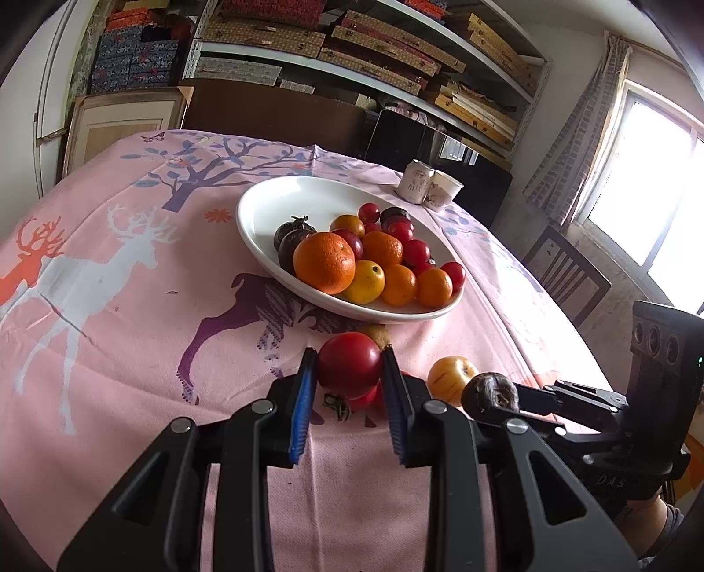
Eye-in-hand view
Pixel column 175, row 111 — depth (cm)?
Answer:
78.4 cm
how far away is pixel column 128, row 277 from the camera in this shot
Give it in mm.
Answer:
166 mm
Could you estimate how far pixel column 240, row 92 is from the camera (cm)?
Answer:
88.5 cm
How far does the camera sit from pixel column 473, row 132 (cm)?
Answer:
126.8 cm
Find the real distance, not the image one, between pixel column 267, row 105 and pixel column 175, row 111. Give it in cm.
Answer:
41.8 cm
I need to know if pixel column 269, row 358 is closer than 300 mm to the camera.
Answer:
yes
